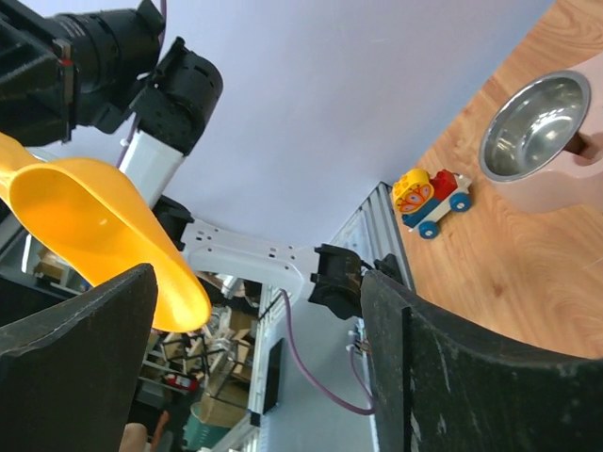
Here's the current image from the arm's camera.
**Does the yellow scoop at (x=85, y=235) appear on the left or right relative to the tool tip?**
Should be left.

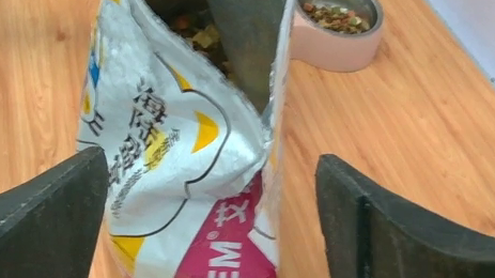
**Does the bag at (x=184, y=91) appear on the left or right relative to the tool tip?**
Should be left.

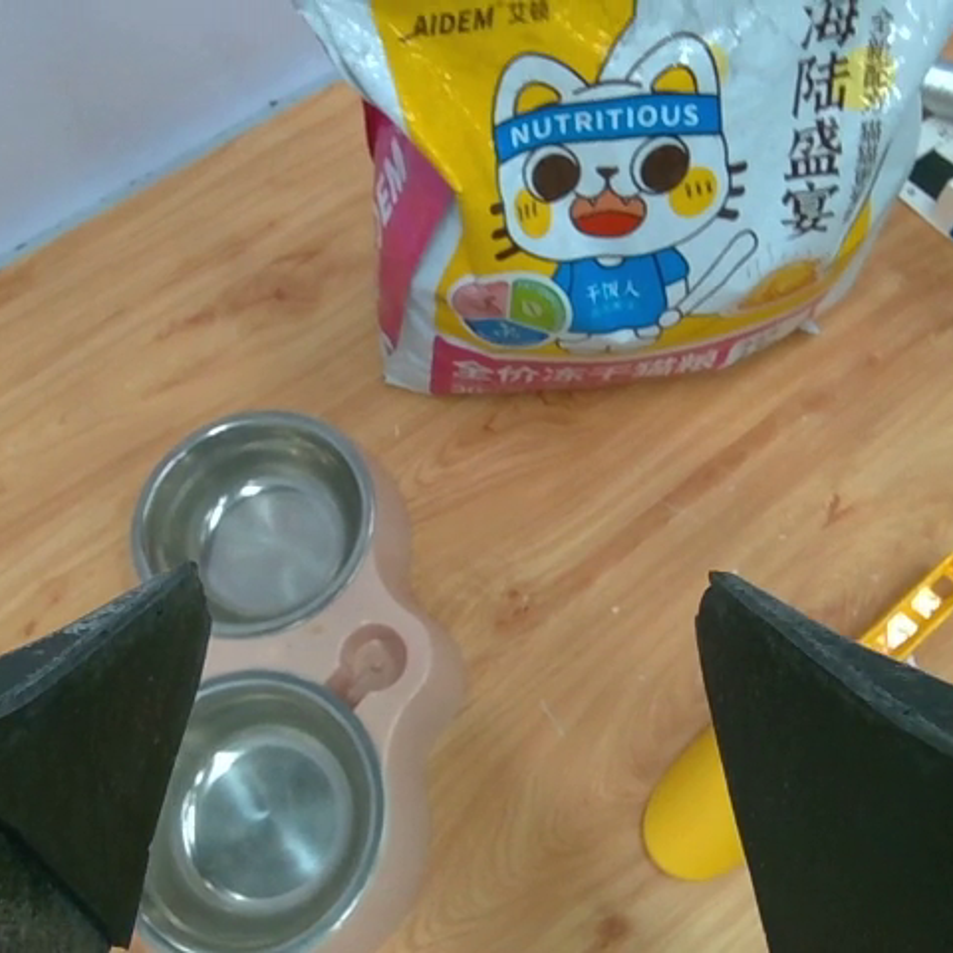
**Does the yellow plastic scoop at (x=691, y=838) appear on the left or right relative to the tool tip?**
Should be right.

